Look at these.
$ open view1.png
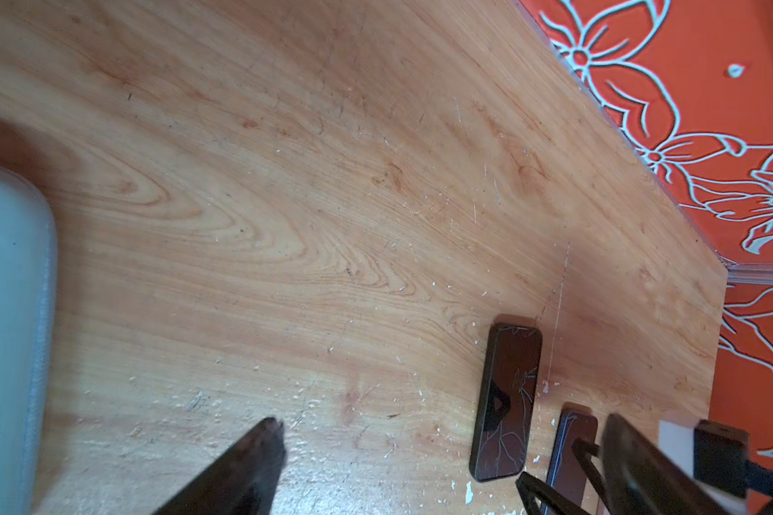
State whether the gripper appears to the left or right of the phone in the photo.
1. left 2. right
1
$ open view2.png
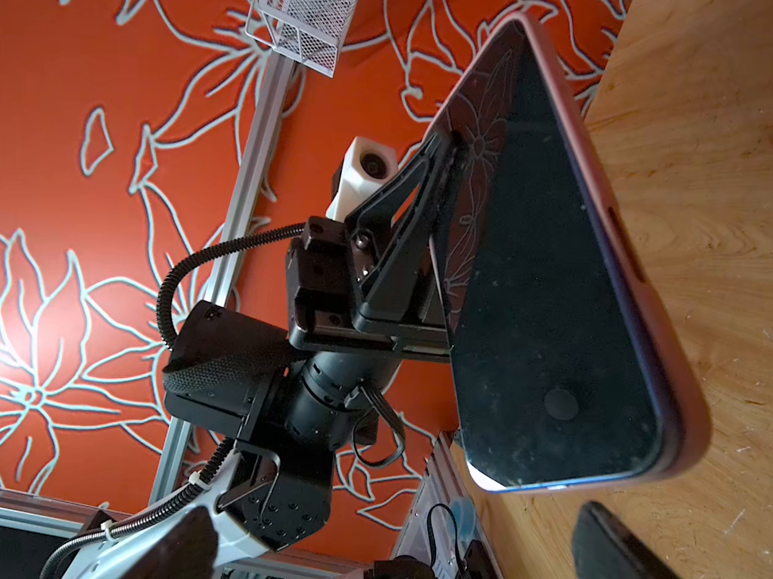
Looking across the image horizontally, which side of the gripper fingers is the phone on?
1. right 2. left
1
